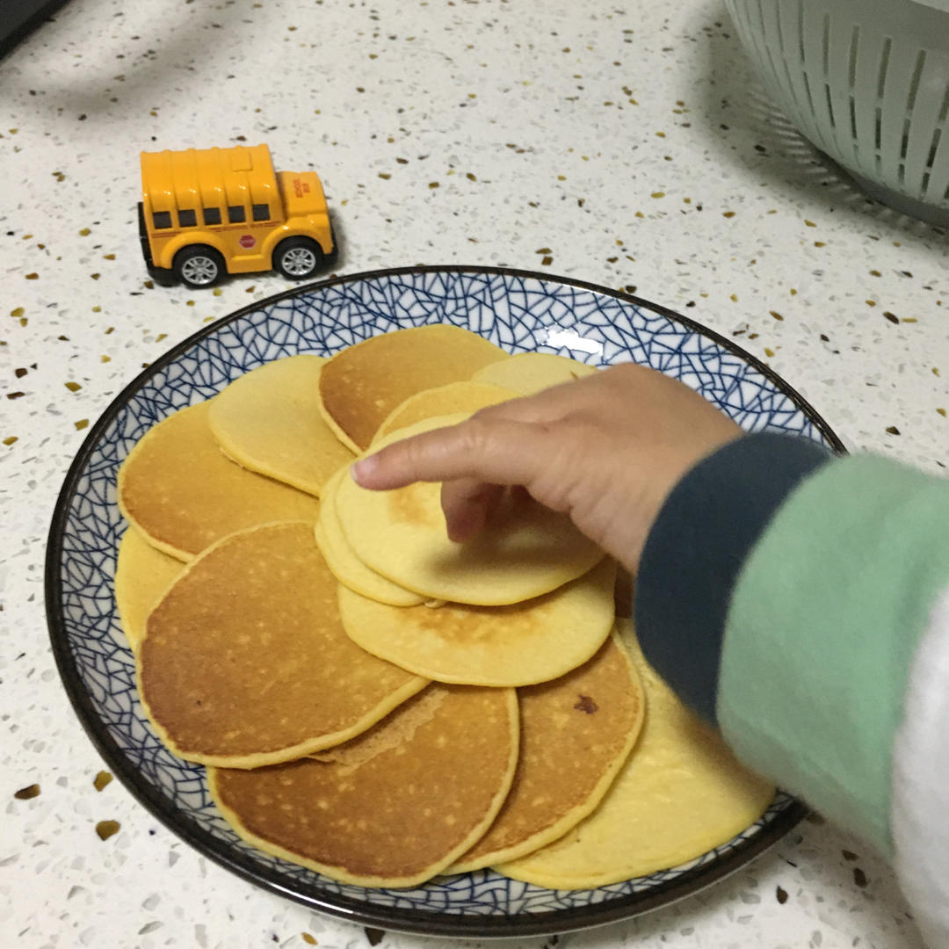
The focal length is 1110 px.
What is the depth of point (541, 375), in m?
0.404
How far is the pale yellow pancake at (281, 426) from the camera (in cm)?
38.6
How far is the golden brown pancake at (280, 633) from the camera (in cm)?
33.0
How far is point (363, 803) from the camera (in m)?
0.310
